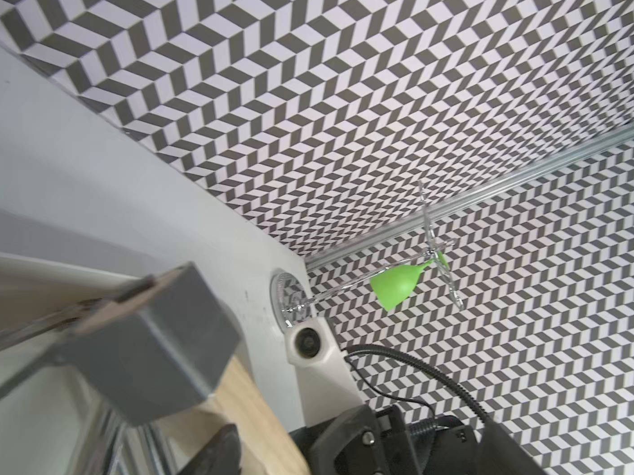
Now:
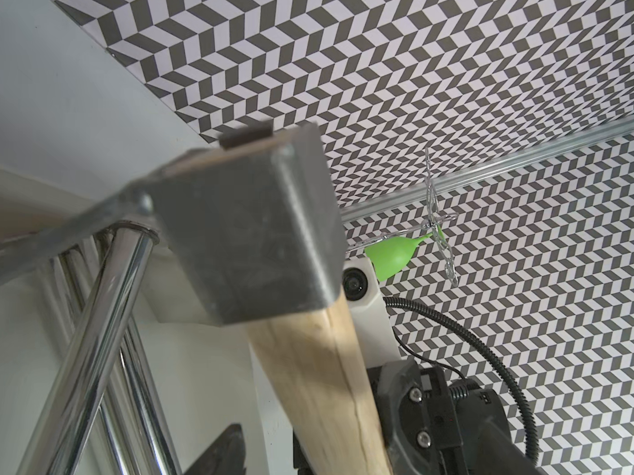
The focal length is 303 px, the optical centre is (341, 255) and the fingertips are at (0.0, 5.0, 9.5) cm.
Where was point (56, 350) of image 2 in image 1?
[80, 415]
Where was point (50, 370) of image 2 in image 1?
[74, 432]
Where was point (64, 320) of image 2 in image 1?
[87, 388]
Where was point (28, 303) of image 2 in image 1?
[59, 380]
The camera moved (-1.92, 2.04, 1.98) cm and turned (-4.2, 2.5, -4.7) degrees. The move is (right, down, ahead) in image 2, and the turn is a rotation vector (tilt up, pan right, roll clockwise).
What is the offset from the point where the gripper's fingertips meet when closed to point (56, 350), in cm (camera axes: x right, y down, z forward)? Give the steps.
Same point in image 1: (80, 415)
Lens distortion: small, but non-square pixels can throw off triangulation
Estimated depth ≈ 22.0 cm
Right of the camera ≈ -21.0 cm
Down from the camera ≈ 6.4 cm
Offset = (right, down, depth) − fingertips = (-21.0, 6.4, 22.0) − (0.0, 5.0, 9.5) = (-21.0, 1.4, 12.5) cm
Is that point where the fingertips would close? no
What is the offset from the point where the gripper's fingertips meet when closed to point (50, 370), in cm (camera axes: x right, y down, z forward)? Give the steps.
Same point in image 1: (74, 432)
Lens distortion: small, but non-square pixels can throw off triangulation
Estimated depth ≈ 21.3 cm
Right of the camera ≈ -20.7 cm
Down from the camera ≈ 7.6 cm
Offset = (right, down, depth) − fingertips = (-20.7, 7.6, 21.3) − (0.0, 5.0, 9.5) = (-20.7, 2.6, 11.8) cm
Is that point where the fingertips would close? no
